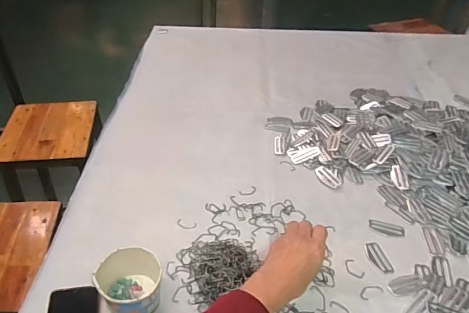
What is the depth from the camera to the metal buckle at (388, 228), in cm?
71.2
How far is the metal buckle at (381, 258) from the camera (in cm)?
66.4
